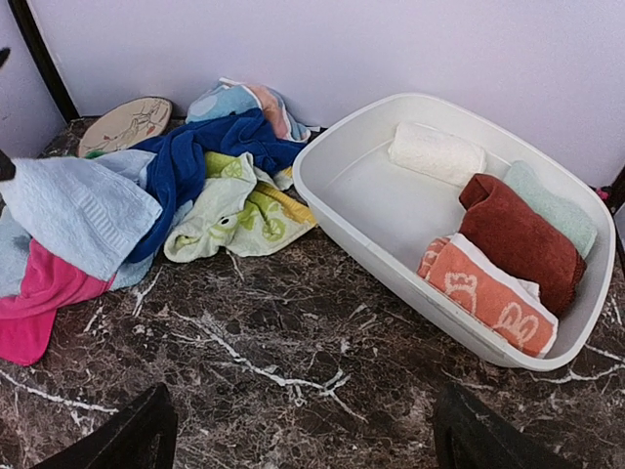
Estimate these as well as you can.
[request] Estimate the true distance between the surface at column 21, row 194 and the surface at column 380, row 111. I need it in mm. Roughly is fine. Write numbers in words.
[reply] Four hundred forty-three millimetres
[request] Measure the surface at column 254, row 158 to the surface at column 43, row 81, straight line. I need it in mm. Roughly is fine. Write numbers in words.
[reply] Six hundred twenty-five millimetres
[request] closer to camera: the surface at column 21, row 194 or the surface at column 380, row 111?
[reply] The surface at column 21, row 194
